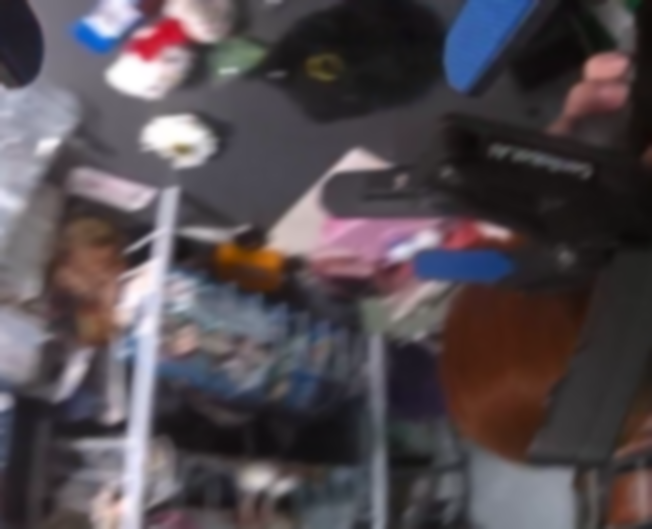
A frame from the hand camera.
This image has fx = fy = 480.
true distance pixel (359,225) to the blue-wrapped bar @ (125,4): 0.30 m.
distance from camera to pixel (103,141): 0.39 m.
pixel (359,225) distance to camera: 0.48 m.
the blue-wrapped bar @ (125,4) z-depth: 0.26 m.
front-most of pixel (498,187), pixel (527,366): Pixel (498,187).
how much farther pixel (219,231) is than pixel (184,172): 0.10 m.
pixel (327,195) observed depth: 0.19 m.
